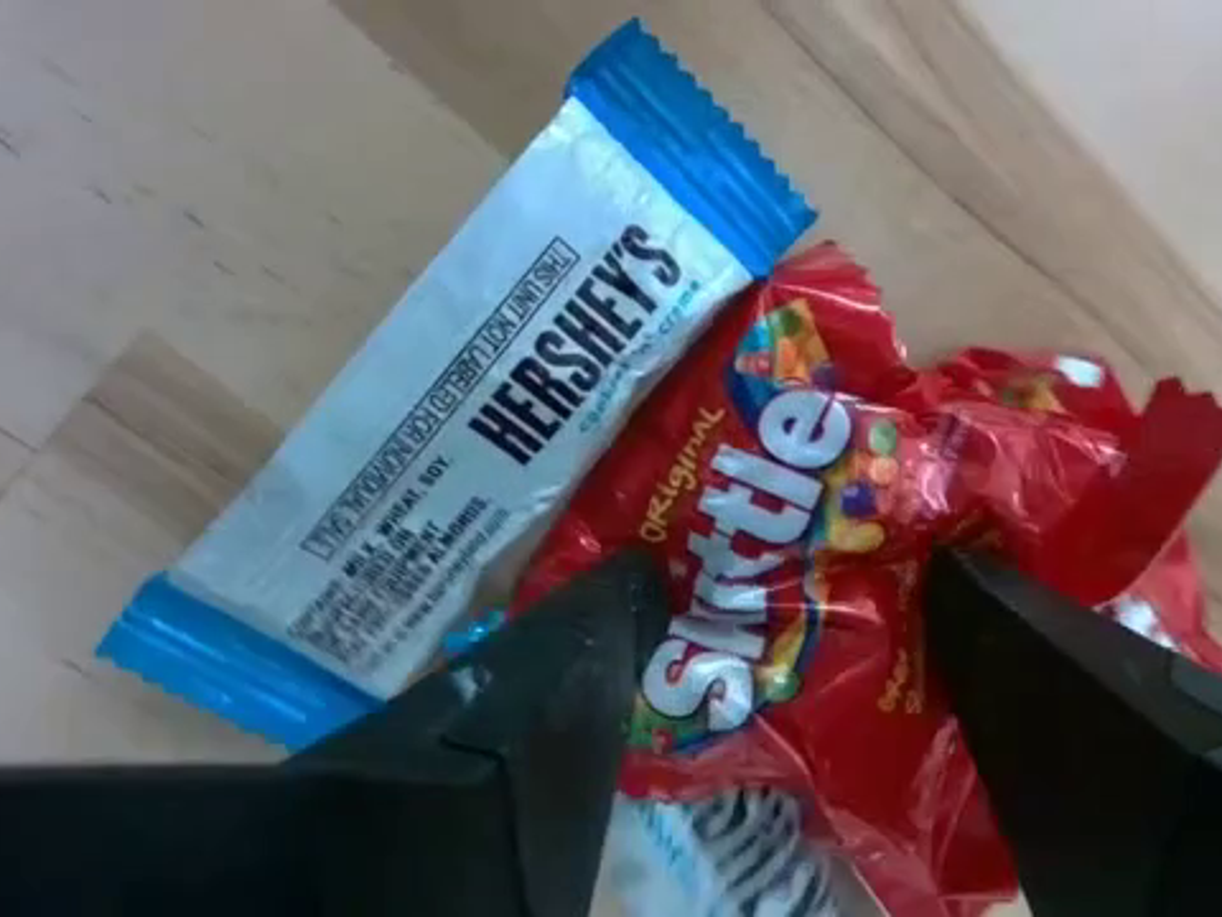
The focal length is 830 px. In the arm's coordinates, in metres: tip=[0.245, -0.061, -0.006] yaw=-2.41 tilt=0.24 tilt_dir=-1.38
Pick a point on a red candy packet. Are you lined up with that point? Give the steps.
Red candy packet: at (803, 462)
Where the gripper would land: (810, 594)
Error right in the picture: about -0.002 m
Error up in the picture: about 0.018 m
Picture right, in the arm's axes = (cos(yaw), sin(yaw)) = (cos(-2.41), sin(-2.41)) = (-0.744, -0.668)
Picture up, in the arm's axes = (-sin(yaw), cos(yaw)) = (0.668, -0.744)
Move = error right * picture right + error up * picture up = -0.002 * (-0.744, -0.668) + 0.018 * (0.668, -0.744) = (0.014, -0.012) m
Target = tip + move = (0.245, -0.061) + (0.014, -0.012) = (0.259, -0.073) m
Length of the move = sqrt(0.014^2 + (-0.012)^2) = 0.018 m
Lined up (within 0.02 m)? 0.018 < 0.02, so yes
